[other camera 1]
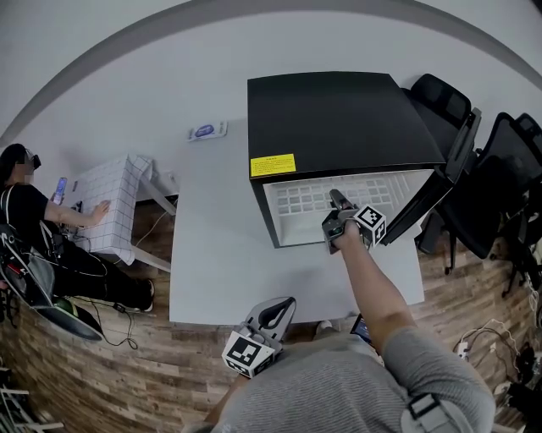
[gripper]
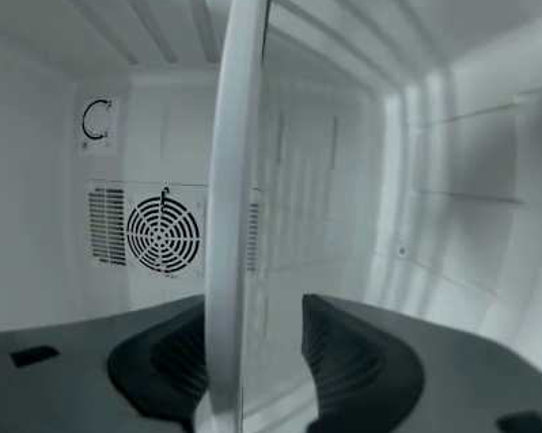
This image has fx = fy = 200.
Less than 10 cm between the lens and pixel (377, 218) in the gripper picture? No
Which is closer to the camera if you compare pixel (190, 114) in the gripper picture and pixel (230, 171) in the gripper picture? I'd say pixel (230, 171) in the gripper picture.
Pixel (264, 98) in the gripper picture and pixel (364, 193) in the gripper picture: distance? approx 15.1 cm
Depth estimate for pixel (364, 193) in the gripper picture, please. Close to 22.1 cm.
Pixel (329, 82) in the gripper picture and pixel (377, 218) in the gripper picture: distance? It's about 16.0 cm.
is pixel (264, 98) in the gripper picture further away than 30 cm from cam No
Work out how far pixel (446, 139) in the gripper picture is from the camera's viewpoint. About 13.9 cm from the camera.
